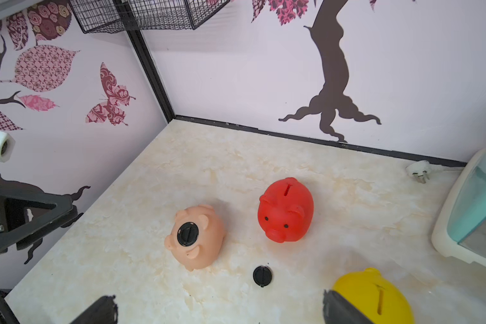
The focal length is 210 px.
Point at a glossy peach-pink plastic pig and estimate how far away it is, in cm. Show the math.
Position in the image: (209, 238)
Endpoints: (173, 226), (221, 247)
Size in pixels = √((221 − 173)² + (247 − 226)²) = 52 px
Actual size ≈ 10.3 cm
Depth = focal length × actual size ÷ size in pixels = 210 × 10.3 ÷ 52 = 41.6 cm
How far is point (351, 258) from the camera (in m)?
0.41
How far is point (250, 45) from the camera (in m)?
0.56
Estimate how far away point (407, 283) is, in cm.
36.2
